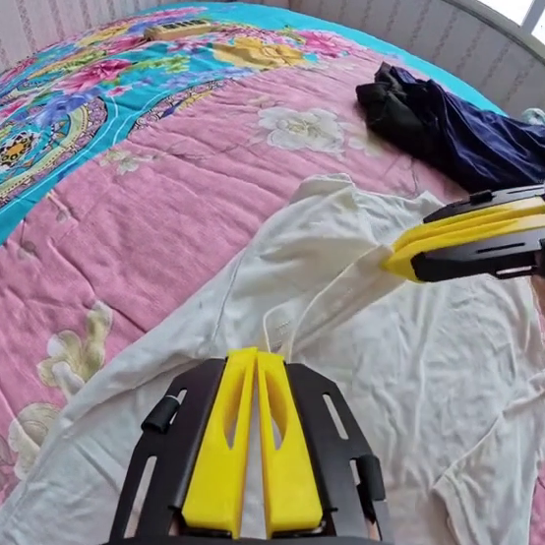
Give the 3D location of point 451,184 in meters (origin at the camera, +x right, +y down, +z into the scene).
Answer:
(0.313, -0.175, 0.437)

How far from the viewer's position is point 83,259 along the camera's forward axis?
0.275 m

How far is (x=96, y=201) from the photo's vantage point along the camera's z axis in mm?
320

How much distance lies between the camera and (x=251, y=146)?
0.393m

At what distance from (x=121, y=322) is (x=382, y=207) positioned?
347mm

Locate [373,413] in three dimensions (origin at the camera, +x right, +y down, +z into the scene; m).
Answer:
(0.103, 0.134, 0.239)

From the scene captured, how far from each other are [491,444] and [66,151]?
29.71 inches

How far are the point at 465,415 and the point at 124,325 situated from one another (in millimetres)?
385

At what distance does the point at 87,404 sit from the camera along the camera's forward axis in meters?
0.196

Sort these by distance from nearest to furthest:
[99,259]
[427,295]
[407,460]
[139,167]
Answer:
[407,460]
[99,259]
[427,295]
[139,167]

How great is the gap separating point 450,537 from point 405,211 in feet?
1.372

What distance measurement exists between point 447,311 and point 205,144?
398 mm

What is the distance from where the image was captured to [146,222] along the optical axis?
306mm

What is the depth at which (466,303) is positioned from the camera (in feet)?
1.034

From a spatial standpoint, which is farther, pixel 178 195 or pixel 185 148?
pixel 185 148

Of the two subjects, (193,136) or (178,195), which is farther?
(193,136)

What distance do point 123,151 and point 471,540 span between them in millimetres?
694

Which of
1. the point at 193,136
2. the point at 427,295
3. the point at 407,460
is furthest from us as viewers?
the point at 193,136

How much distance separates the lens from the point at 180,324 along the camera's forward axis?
0.791 ft

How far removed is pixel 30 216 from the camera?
0.988 ft

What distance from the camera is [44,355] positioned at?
215 millimetres

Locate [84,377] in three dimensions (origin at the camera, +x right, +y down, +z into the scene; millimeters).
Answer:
(-179, 88, 210)

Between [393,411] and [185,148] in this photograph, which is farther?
[185,148]
